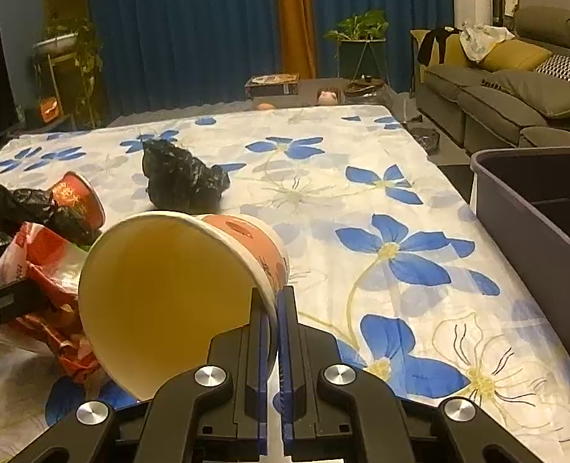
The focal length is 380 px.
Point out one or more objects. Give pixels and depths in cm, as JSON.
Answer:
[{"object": "balled black bag", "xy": [180, 175], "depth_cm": 34.1}, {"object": "flowered cloth", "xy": [398, 200], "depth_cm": 36.6}, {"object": "orange paper cup", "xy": [174, 293], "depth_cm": 14.4}]

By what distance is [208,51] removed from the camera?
3.024m

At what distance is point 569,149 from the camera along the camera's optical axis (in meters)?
0.329

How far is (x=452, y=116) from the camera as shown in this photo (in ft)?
6.766

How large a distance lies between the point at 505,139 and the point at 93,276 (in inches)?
67.97

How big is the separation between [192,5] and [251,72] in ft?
2.625

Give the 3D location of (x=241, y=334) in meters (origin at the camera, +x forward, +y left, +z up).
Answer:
(0.100, 0.011, -0.028)

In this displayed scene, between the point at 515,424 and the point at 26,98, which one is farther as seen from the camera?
the point at 26,98

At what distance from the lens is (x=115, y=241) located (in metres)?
0.120

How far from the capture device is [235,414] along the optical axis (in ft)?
0.243

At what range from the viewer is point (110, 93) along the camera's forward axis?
3179 mm

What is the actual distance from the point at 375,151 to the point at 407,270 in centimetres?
23.6

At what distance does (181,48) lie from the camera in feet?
9.838

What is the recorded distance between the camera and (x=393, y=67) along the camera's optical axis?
123.30 inches

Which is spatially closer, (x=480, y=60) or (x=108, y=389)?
(x=108, y=389)

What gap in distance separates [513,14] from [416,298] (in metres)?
3.343

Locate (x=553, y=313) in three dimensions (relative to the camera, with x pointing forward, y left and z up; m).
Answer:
(0.207, -0.179, -0.057)

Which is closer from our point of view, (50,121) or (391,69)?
(50,121)
